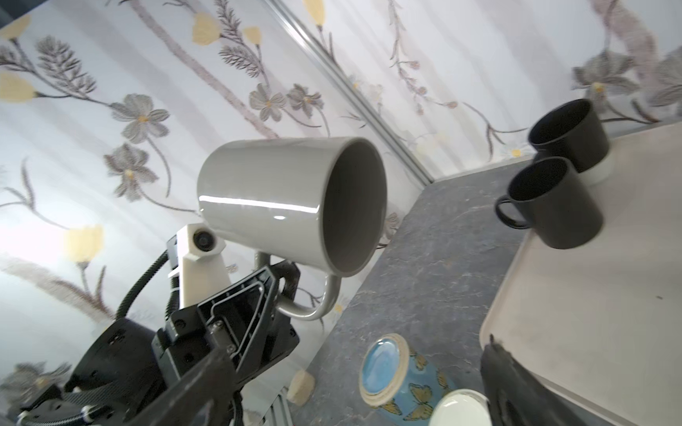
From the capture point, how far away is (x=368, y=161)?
0.546 feet

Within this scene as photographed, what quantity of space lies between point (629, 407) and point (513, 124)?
50.6cm

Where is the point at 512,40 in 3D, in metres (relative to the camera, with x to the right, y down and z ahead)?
(0.308, -0.292, 0.458)

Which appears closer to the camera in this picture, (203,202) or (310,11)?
(203,202)

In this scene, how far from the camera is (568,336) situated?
290 mm

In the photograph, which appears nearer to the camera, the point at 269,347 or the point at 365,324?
the point at 269,347

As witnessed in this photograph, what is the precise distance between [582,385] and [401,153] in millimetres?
703

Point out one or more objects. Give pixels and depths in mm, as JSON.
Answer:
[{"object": "upturned blue butterfly mug", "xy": [393, 372], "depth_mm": 310}]

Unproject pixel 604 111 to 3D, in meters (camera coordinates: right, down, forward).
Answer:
(0.461, -0.166, 0.436)

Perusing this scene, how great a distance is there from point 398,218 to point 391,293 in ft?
1.025

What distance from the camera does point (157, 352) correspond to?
0.681 ft

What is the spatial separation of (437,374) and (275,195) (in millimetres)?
313

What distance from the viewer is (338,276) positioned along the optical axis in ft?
0.522

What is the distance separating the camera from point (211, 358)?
87mm

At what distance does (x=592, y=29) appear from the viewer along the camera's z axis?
379mm

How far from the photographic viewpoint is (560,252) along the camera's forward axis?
14.10 inches

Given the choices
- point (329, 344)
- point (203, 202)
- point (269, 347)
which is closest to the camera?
point (203, 202)

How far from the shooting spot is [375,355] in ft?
1.154
